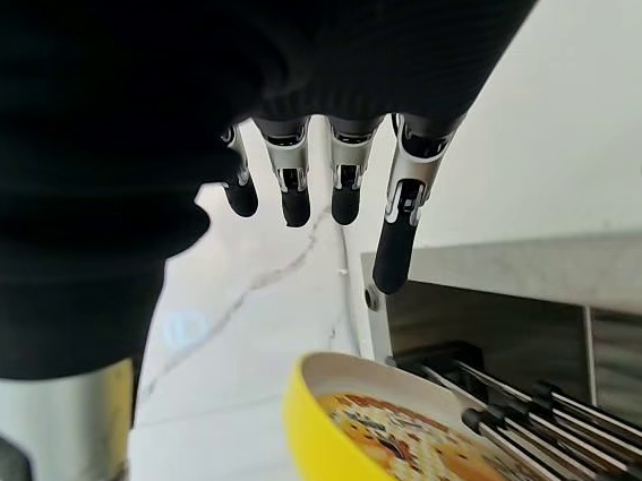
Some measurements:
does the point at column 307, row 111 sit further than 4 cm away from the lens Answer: Yes.
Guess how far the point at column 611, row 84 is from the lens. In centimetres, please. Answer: Around 11.6 cm.
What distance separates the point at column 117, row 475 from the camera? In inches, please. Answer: Around 2.2 in.
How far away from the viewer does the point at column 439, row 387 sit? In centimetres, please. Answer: Around 25.1 cm.
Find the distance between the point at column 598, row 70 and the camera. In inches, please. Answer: Around 4.7 in.
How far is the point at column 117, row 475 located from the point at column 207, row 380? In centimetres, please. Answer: Around 41.4 cm.
